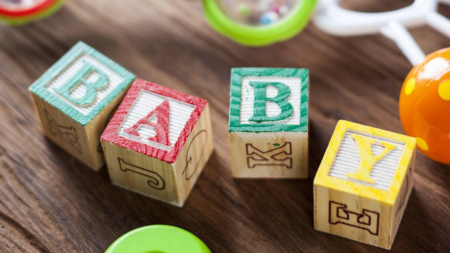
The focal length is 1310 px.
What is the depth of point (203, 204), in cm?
53.2
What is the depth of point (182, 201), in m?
0.53
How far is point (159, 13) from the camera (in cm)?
60.3
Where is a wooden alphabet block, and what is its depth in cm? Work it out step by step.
Location: (159, 142)
Opposite edges: (154, 198), (162, 85)
Size in pixels = √((162 − 154)² + (198 − 85)²) = 113 px
True size ≈ 4.5 cm
Depth = focal length × true size / size in pixels = 1310 × 4.5 / 113 = 52.2 cm
